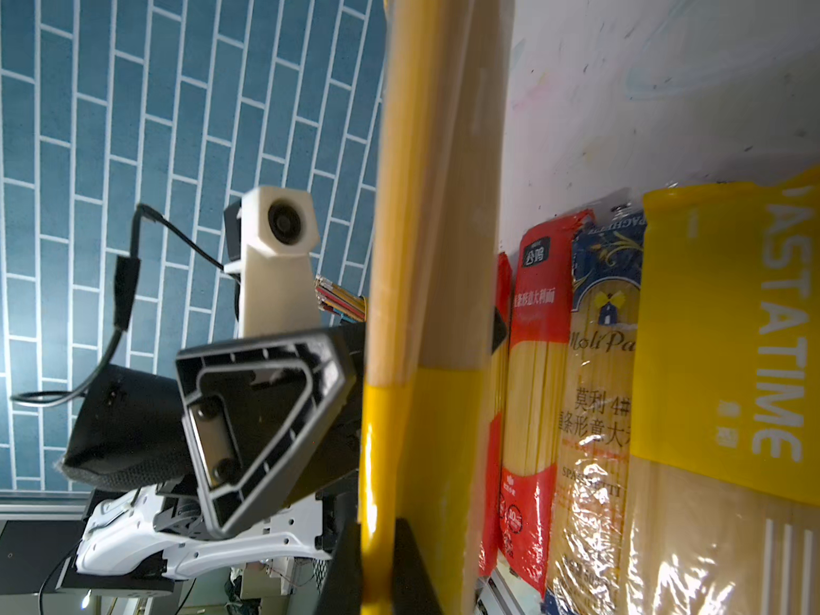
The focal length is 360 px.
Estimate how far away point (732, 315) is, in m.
0.19
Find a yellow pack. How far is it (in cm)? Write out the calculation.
Position in the image: (752, 356)
Edge pixels: (751, 184), (751, 488)
Size in pixels = 488 − 184 = 304 px
Actual size ≈ 14.4 cm
Distance from the camera = focal length × actual size ÷ size in pixels = 360 × 14.4 ÷ 304 = 17.1 cm
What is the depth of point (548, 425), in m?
0.29
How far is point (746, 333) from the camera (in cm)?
18.0
